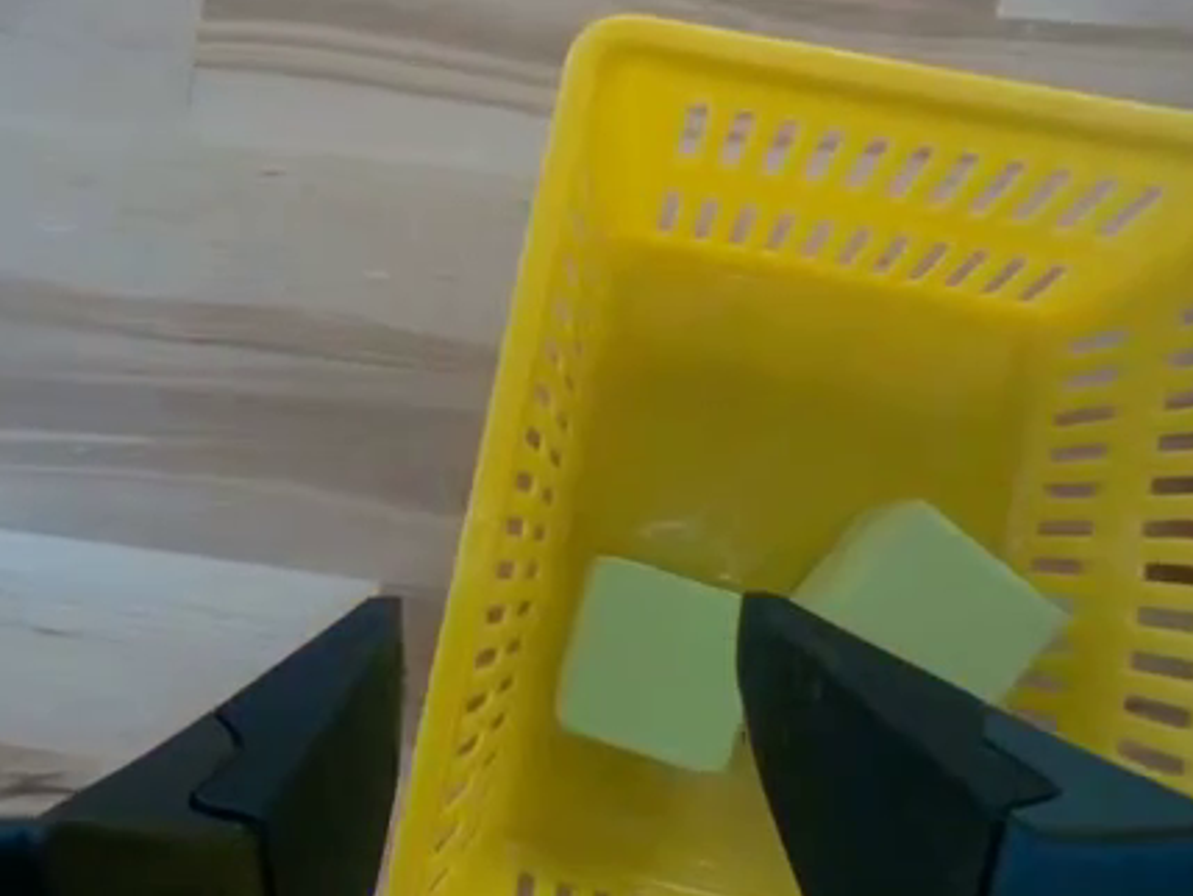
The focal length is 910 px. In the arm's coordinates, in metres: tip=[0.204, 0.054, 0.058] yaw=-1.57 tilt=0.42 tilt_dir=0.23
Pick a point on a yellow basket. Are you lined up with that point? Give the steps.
Yellow basket: at (969, 293)
Where the gripper would land: (585, 603)
Offset right in the picture ≈ 0.075 m
Offset up in the picture ≈ 0.059 m
Picture right, in the arm's axes = (cos(yaw), sin(yaw)) = (cos(-1.57), sin(-1.57)) = (0.001, -1.000)
Picture up, in the arm's axes = (-sin(yaw), cos(yaw)) = (1.000, 0.001)
Move = offset right * picture right + offset up * picture up = 0.075 * (0.001, -1.000) + 0.059 * (1.000, 0.001) = (0.059, -0.075) m
Goal = tip + move = (0.204, 0.054) + (0.059, -0.075) = (0.263, -0.021) m
Length of the move = sqrt(0.059^2 + (-0.075)^2) = 0.095 m
Lined up (within 0.02 m)? 0.095 >= 0.02, so no
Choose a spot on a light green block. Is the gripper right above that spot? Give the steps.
Light green block: at (649, 683)
Where the gripper would land: (585, 603)
Offset right in the picture ≈ 0.011 m
Offset up in the picture ≈ -0.013 m
Picture right, in the arm's axes = (cos(yaw), sin(yaw)) = (cos(-1.57), sin(-1.57)) = (0.001, -1.000)
Picture up, in the arm's axes = (-sin(yaw), cos(yaw)) = (1.000, 0.001)
Move = offset right * picture right + offset up * picture up = 0.011 * (0.001, -1.000) + (-0.013) * (1.000, 0.001) = (-0.013, -0.011) m
Goal = tip + move = (0.204, 0.054) + (-0.013, -0.011) = (0.191, 0.043) m
Length of the move = sqrt((-0.013)^2 + (-0.011)^2) = 0.017 m
Lined up (within 0.02 m)? 0.017 < 0.02, so yes
